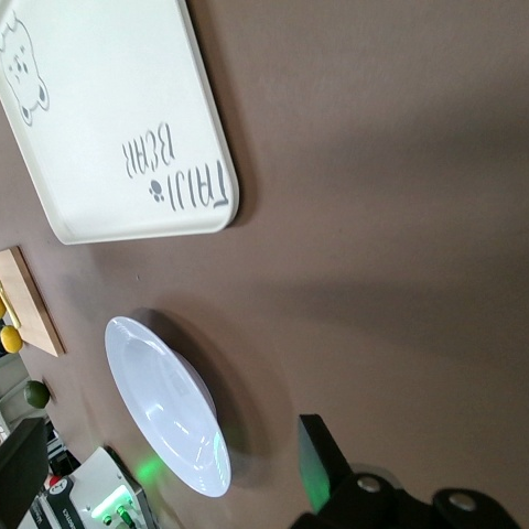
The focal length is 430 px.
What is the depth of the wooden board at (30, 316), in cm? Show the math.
True size ≈ 24.3 cm
Edges: (1, 251), (46, 352)
Size in pixels = √((46 − 1)² + (352 − 251)²) = 111 px
Depth = focal length × true size ÷ size in pixels = 430 × 24.3 ÷ 111 = 94.1 cm
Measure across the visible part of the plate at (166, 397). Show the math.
True size ≈ 21.0 cm
Edges: (114, 317), (226, 491)
Size in pixels = √((226 − 114)² + (491 − 317)²) = 207 px
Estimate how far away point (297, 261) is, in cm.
27.5
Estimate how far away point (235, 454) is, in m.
0.45
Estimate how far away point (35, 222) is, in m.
0.68
